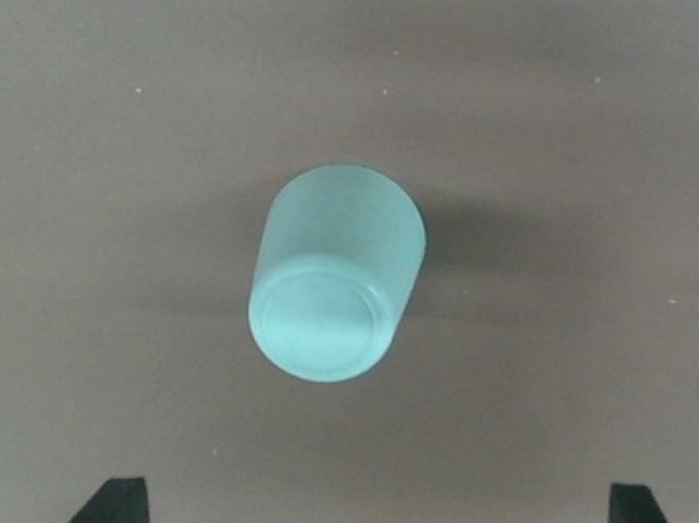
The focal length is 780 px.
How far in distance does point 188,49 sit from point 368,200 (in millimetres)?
103

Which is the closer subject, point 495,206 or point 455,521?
point 495,206

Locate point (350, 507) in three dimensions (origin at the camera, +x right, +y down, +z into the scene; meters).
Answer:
(0.002, 0.138, 0.449)

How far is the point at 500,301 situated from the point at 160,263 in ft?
0.548

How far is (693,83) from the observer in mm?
325

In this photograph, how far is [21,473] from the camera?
0.462m

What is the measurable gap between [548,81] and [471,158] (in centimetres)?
4.9

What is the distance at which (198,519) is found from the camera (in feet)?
1.522

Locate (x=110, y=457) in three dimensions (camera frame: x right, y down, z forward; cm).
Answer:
(-13.0, 10.7, 45.1)

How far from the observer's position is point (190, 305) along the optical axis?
40.3 cm

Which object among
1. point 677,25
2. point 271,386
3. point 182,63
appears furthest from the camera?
point 271,386

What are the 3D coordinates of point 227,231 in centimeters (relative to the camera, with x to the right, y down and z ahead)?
(-5.7, -1.5, 38.3)

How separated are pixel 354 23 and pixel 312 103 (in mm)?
41

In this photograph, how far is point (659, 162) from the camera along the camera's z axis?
13.46 inches

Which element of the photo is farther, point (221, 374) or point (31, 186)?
point (221, 374)

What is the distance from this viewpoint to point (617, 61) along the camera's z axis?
0.325 m

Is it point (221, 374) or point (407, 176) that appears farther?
point (221, 374)

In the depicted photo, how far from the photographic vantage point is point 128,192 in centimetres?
38.0

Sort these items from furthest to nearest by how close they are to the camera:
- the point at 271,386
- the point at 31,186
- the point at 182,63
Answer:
the point at 271,386 → the point at 31,186 → the point at 182,63

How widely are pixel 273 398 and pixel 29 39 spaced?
0.209m

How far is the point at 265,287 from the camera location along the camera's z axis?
0.992 ft

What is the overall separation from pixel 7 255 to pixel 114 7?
138 mm

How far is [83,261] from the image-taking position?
1.308 ft
